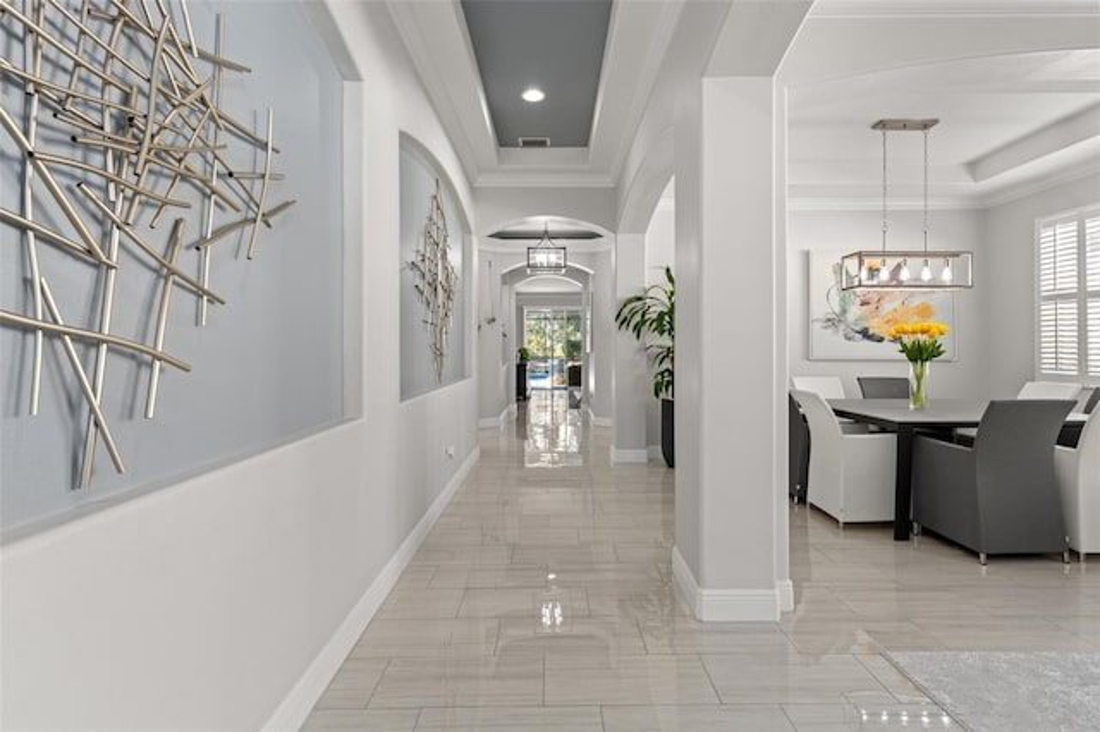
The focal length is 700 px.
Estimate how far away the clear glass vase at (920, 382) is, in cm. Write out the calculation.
Endpoints: (919, 361), (919, 408)
Actual span ≈ 35.7 cm
Span in the image = 408 − 361 = 47 px
Depth = focal length × actual span / span in the image = 700 × 35.7 / 47 = 531.7 cm
